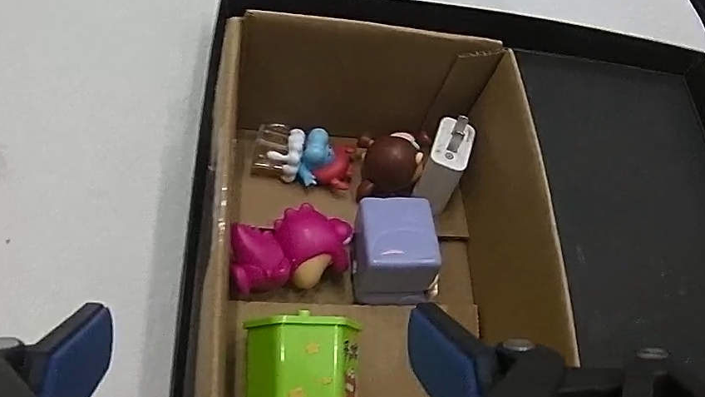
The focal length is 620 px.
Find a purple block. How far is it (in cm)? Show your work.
Pixel: (395, 228)
Edge pixels: (397, 197), (397, 304)
Apparent size = 304 − 197 = 107 px
Physical size ≈ 5.5 cm
Depth = focal length × physical size ÷ apparent size = 620 × 5.5 ÷ 107 = 31.9 cm
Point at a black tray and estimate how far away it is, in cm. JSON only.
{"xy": [658, 213], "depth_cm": 36.8}
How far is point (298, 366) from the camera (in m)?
0.255
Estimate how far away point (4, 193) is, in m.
0.350
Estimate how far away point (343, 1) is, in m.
0.411
